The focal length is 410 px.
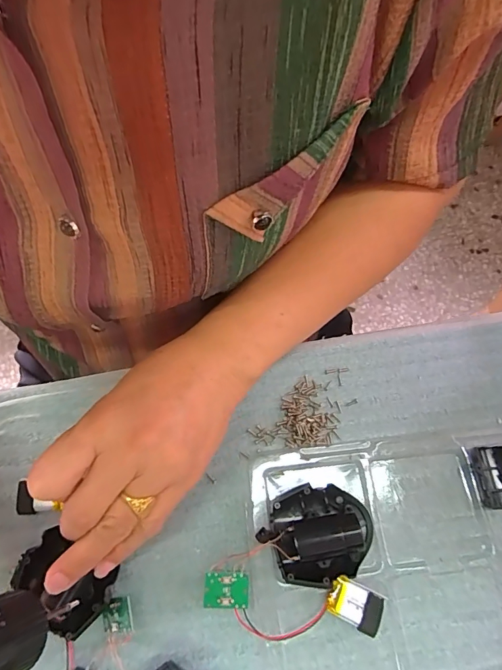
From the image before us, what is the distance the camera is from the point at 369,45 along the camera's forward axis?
169mm

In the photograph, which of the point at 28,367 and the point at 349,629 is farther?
the point at 28,367

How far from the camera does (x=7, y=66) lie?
14.6 cm

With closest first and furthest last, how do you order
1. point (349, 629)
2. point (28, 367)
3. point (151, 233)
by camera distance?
1. point (151, 233)
2. point (349, 629)
3. point (28, 367)

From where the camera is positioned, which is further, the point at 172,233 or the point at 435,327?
the point at 435,327

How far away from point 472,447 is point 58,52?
0.302m

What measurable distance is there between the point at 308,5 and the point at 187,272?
0.125 meters

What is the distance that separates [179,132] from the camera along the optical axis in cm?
16.8

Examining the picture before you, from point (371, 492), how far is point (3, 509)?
237mm

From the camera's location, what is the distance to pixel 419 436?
0.282 m

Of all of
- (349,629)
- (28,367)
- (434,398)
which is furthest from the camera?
(28,367)

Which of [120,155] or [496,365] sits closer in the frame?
[120,155]

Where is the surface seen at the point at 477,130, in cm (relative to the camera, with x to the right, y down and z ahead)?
(13.6, -12.3, 24.8)

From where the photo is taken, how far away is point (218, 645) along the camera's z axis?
0.785 feet

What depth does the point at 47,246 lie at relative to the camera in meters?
0.208

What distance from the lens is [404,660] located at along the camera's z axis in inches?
9.12

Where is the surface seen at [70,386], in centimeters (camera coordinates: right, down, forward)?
(-13.1, 3.7, 30.0)

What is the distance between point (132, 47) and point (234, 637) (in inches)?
11.62

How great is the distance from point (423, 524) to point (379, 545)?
33mm

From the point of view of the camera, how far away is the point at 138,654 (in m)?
0.237

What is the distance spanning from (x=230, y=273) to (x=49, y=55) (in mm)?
125

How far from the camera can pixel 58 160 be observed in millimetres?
171

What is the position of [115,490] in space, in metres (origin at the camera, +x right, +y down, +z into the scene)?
(-0.070, 0.081, 0.214)
